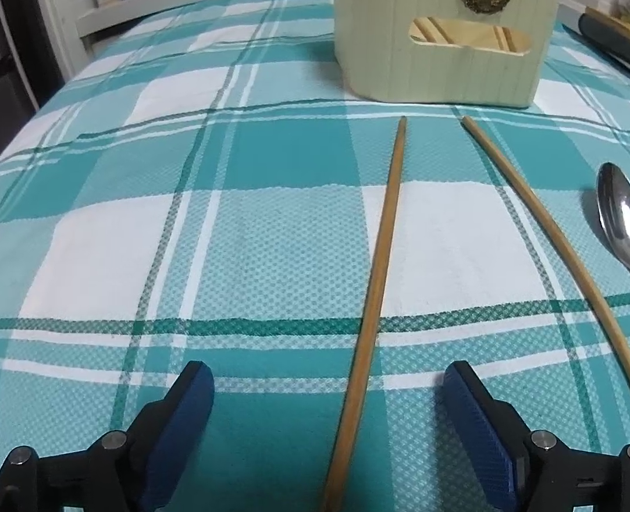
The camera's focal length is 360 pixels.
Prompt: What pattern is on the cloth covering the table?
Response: Checked, or plaid

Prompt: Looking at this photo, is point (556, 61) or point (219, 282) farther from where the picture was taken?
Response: Point (556, 61)

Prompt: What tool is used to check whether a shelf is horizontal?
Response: A spirit level

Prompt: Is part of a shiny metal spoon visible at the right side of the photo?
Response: Yes

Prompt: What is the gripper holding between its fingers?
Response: Nothing; it looks empty

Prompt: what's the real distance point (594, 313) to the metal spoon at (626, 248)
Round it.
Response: 2 inches

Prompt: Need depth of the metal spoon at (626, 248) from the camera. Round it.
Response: 5 inches

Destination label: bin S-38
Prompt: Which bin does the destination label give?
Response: The label gives bin S-38.

